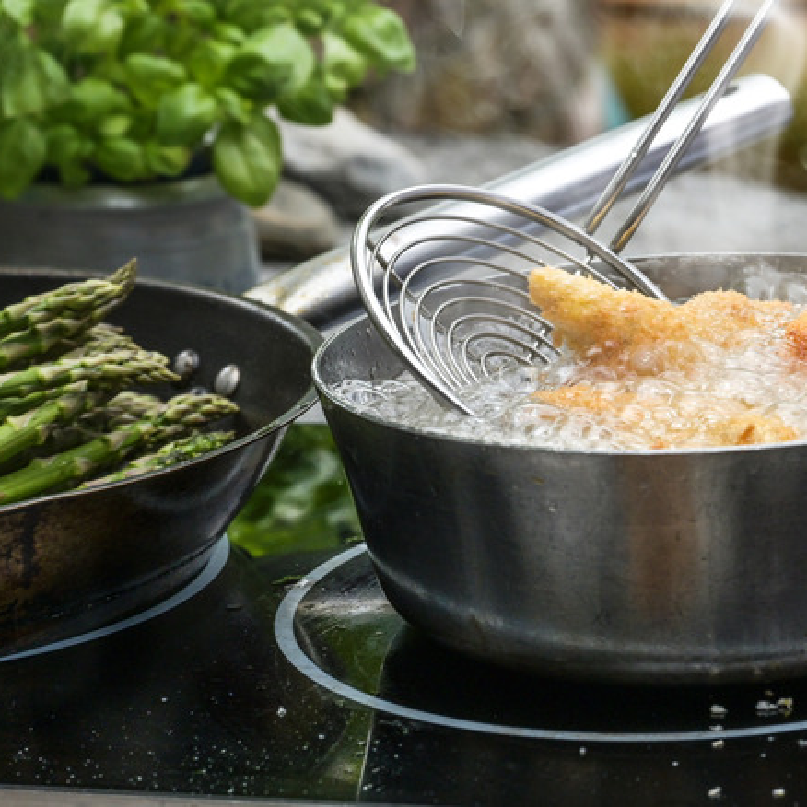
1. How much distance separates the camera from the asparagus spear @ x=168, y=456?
about 654 mm
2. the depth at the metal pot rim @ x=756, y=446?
about 527 mm
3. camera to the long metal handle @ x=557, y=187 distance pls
about 735 mm
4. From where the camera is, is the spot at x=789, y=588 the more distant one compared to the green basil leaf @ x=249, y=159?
nope
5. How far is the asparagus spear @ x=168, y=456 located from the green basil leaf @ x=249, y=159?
about 223 mm
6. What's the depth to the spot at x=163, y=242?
about 885 mm
